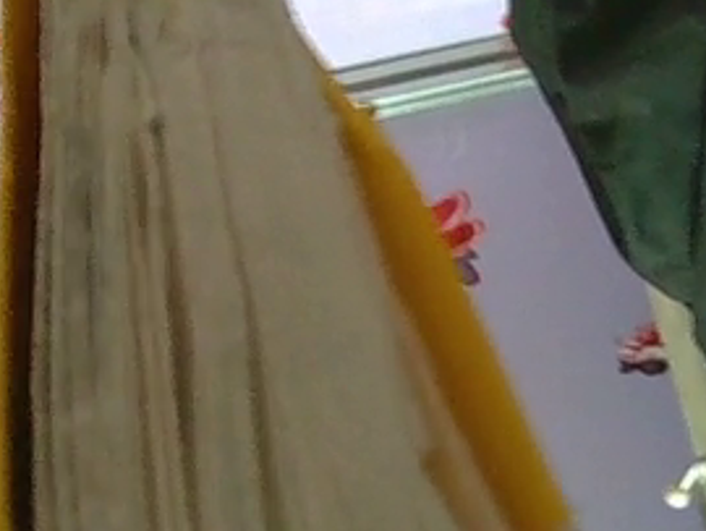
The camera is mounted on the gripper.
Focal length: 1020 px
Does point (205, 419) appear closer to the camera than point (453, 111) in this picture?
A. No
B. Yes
B.
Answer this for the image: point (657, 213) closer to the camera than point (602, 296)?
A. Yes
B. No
A.
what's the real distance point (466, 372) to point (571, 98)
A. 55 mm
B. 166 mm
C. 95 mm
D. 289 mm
D.
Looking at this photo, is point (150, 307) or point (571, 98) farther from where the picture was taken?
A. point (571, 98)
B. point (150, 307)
A.
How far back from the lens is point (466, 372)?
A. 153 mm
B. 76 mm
B.
